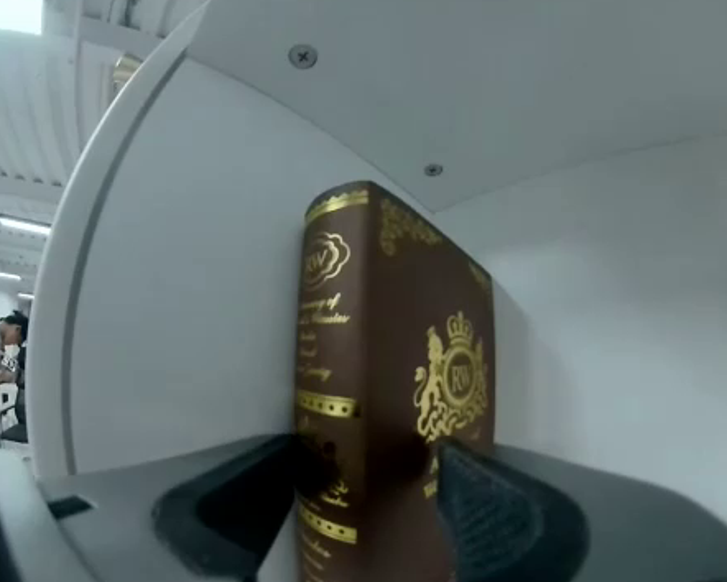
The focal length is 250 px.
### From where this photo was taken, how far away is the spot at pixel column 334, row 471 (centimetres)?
Approximately 7.2 cm.

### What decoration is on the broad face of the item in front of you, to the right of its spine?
It has a gold crest with a crown on top and ornate gold corner designs.

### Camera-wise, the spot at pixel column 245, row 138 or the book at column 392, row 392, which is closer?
The book at column 392, row 392.

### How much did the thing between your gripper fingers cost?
I can't tell from the photo.

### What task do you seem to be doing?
Gripping or placing a book on a shelf.

